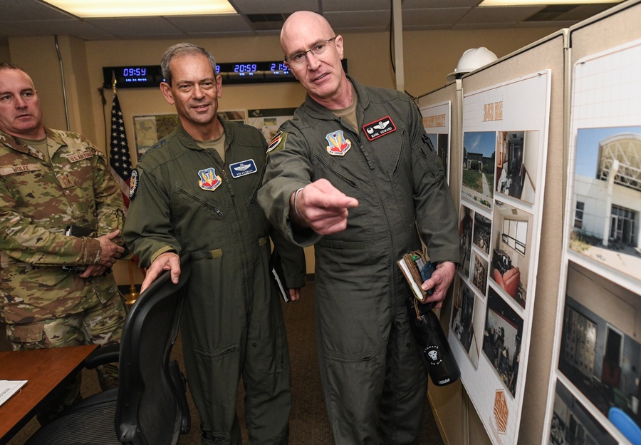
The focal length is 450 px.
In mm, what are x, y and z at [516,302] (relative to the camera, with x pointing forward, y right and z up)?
(961, 426, -172)

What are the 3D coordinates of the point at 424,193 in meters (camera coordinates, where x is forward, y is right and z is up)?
(1.48, 0.35, 0.10)

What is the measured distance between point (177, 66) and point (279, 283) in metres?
0.89

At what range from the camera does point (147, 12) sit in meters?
3.39

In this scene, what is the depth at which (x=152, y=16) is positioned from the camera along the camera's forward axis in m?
3.49

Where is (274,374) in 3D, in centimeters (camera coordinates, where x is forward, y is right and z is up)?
(180, -18, -61)

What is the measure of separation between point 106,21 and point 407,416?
3.63 m

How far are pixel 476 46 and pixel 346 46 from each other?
1.29 metres

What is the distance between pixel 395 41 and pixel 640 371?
1.86 metres

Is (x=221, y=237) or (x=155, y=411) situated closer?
(x=155, y=411)

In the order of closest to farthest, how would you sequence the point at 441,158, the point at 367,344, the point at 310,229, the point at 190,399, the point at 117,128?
the point at 310,229 → the point at 367,344 → the point at 441,158 → the point at 190,399 → the point at 117,128

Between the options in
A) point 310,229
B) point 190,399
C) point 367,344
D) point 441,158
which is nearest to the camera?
point 310,229

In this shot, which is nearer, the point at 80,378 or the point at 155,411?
the point at 155,411

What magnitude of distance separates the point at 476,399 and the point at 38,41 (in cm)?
448

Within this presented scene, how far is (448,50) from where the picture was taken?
4.41 m

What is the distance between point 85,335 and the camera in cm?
190

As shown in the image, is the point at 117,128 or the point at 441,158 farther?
the point at 117,128

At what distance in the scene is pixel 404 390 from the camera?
1599 millimetres

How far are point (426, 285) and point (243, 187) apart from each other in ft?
2.48

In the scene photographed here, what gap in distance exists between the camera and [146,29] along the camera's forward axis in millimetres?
3897

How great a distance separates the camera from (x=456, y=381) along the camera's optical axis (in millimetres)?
1721

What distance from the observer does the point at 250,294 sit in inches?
66.4

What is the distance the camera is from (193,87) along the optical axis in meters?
1.61
